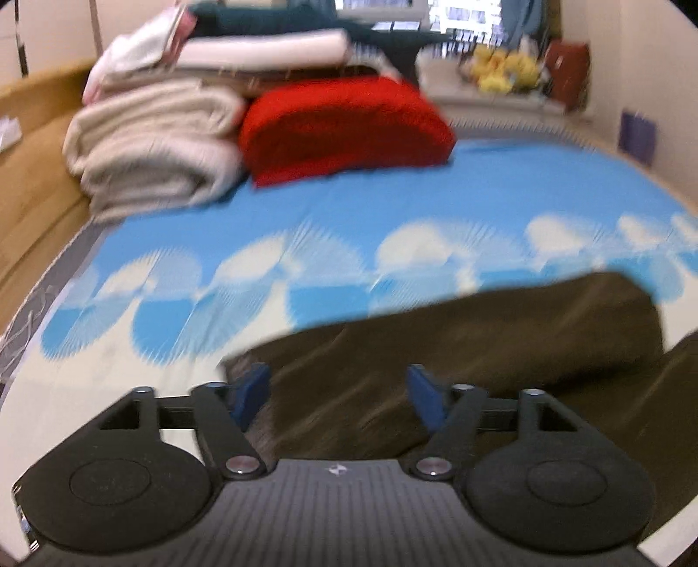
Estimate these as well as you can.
[request] At what distance from the camera does the dark brown corduroy pants seen at <458, 349> appear in inches? Answer in a sentence.
[reply] It's roughly 15.0 inches from the lens.
[request] Which object has the greater depth, point <592, 395> or the red blanket seen at <345, 127>? Answer in a sentence.
[reply] The red blanket seen at <345, 127> is farther.
[request] Give me the depth of the bed sheet seen at <349, 227>. Answer in inches. Answer in a sentence.
[reply] The bed sheet seen at <349, 227> sits about 24.8 inches away.
[request] Estimate the distance that separates the bed sheet seen at <349, 227> and the dark brown corduroy pants seen at <458, 349>. Answer in inches. Answer in a sentence.
[reply] My estimate is 13.5 inches.
[request] Point <102, 347> and point <154, 132>: which of them is farther from the lens? Answer in a sentence.
[reply] I'd go with point <154, 132>.
[request] How far into the scene is point <74, 298>, counting from the camera in inches? Answer in a sentence.
[reply] Point <74, 298> sits about 22.6 inches away.
[request] For point <436, 125> and point <398, 347>, which is farther from the camera? Answer in a sentence.
[reply] It would be point <436, 125>.
